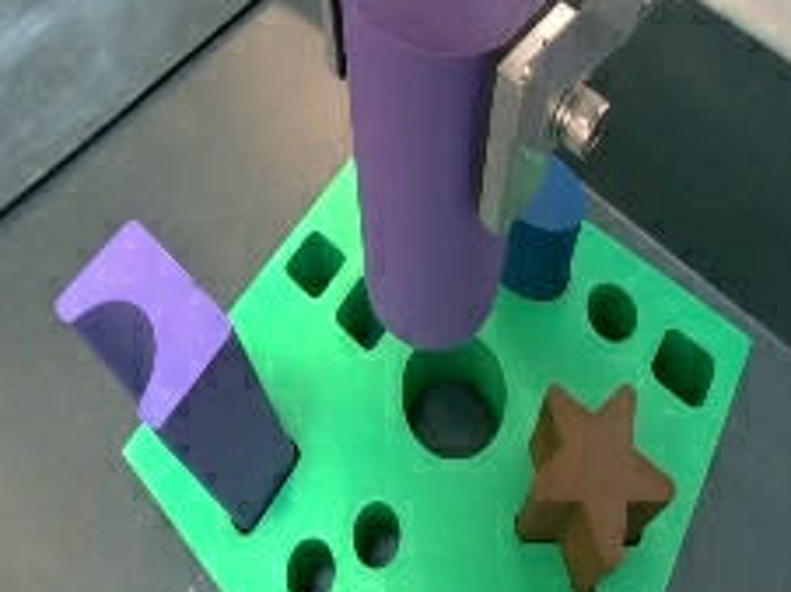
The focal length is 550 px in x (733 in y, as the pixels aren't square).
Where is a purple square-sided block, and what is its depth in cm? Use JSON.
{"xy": [169, 345], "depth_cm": 18.3}
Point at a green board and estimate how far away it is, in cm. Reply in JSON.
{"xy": [344, 390], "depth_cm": 27.9}
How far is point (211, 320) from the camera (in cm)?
18.6
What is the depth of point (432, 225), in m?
0.151
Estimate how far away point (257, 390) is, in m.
0.213
